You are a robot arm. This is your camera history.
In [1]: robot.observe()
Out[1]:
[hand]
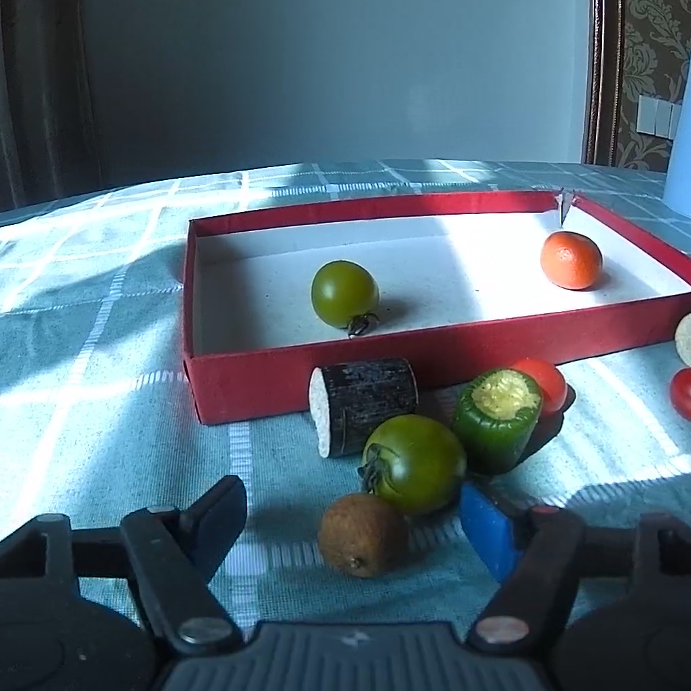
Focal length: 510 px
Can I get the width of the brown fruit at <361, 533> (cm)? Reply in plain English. Somewhere near 2.7cm.
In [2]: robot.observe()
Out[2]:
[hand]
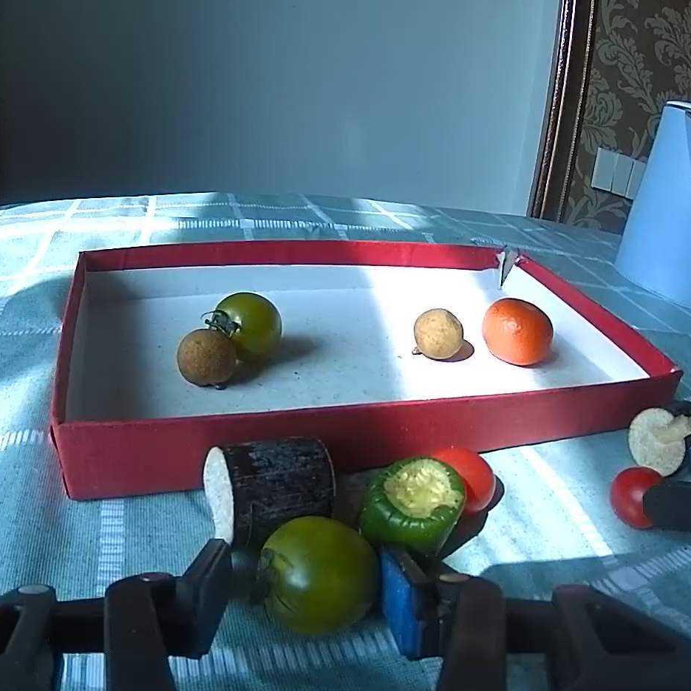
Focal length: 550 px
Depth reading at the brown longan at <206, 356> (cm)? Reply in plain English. The brown longan at <206, 356> sits about 24.1cm away.
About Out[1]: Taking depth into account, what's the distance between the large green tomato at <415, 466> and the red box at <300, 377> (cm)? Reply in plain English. Around 6.7cm.
